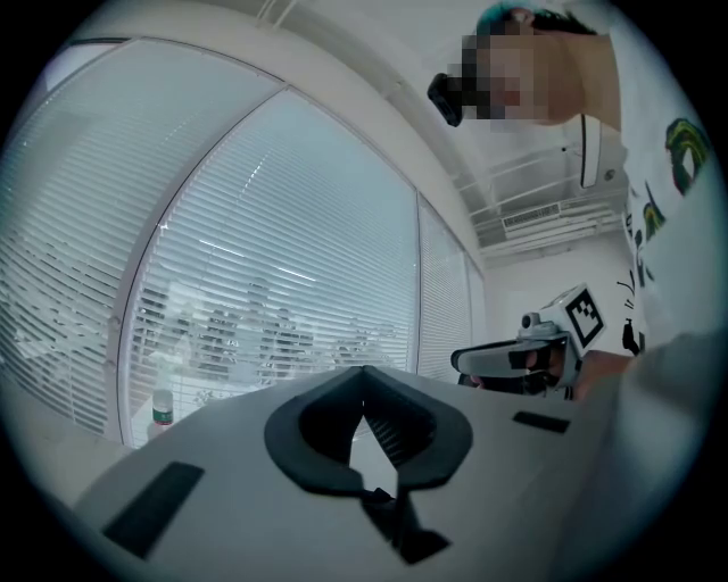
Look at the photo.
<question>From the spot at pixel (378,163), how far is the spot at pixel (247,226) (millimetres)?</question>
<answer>896 mm.</answer>
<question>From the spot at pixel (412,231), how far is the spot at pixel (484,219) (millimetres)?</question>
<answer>2798 mm.</answer>
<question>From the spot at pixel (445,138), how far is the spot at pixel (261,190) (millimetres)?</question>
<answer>2440 mm.</answer>
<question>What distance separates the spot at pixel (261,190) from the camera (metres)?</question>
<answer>0.454 m.</answer>
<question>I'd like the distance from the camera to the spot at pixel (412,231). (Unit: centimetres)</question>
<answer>104.3 cm.</answer>
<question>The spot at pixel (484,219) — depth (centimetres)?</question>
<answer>276.4 cm.</answer>
